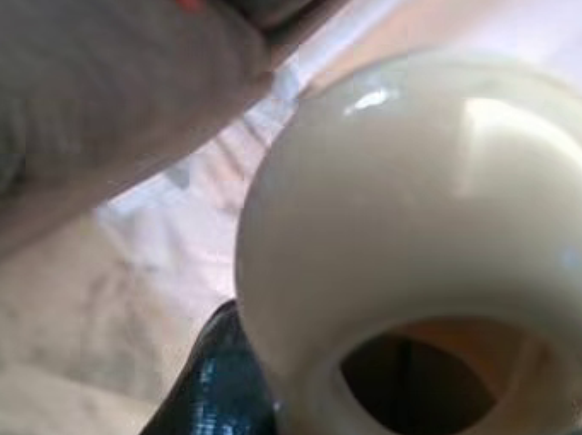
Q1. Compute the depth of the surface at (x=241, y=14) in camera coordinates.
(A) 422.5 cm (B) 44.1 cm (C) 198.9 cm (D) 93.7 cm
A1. (D)

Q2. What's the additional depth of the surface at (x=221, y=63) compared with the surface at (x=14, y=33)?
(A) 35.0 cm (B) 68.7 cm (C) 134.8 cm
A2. (A)

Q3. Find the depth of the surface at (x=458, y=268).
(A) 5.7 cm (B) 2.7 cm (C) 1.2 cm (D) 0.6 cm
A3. (A)

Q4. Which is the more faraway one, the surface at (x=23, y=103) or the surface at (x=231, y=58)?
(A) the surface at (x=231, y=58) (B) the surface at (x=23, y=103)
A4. (A)

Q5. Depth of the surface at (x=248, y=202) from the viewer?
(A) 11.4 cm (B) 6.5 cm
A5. (B)

